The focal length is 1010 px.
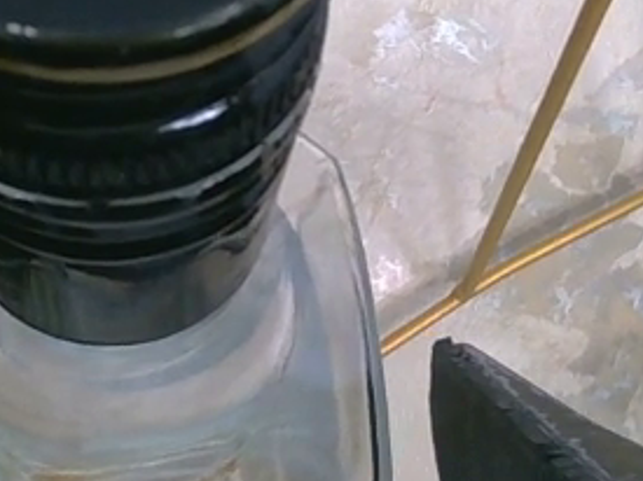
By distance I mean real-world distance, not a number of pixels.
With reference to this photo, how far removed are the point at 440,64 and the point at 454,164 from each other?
35mm

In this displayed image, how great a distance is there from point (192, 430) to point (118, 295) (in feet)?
0.128

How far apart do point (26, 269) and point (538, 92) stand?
286 mm

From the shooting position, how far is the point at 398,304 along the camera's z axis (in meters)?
0.349

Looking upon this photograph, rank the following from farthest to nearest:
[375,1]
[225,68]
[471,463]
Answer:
1. [375,1]
2. [471,463]
3. [225,68]

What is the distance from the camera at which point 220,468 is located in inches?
5.15

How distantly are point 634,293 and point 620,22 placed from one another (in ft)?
0.333

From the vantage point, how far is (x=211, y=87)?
0.229ft

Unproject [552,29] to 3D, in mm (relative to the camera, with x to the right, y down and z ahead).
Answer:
(78, -73, 351)

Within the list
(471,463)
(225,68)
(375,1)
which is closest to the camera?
(225,68)

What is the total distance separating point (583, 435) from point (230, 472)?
47 millimetres

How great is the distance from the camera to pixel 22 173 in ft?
0.249

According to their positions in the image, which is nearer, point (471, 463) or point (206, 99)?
point (206, 99)

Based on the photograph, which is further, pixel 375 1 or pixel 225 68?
pixel 375 1

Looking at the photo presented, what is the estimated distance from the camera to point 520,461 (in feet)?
0.357

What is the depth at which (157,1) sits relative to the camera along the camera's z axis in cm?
6.4

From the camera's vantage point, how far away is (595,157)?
370 mm

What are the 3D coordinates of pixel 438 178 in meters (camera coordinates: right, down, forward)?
(0.038, -0.021, 0.344)

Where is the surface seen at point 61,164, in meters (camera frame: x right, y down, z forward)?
(-0.020, -0.006, 0.074)

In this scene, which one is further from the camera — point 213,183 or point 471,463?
point 471,463

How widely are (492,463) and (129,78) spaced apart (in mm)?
73

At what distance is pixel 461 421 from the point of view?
0.133m

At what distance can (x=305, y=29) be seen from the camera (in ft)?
0.238
